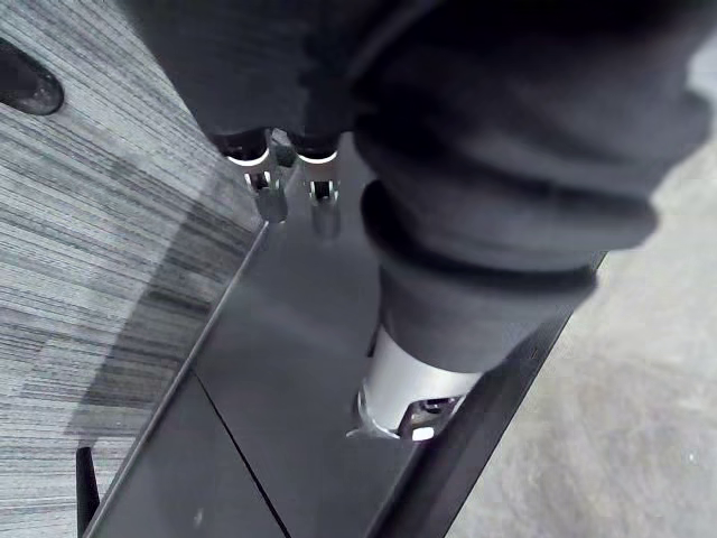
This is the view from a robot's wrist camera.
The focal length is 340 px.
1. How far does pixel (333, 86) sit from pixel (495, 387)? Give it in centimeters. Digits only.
21.0
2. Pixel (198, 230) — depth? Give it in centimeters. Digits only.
66.1
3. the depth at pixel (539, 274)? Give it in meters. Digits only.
0.062
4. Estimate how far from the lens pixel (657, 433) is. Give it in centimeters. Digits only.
17.0
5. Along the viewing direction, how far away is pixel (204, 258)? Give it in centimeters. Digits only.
68.9
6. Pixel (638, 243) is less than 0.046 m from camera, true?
No
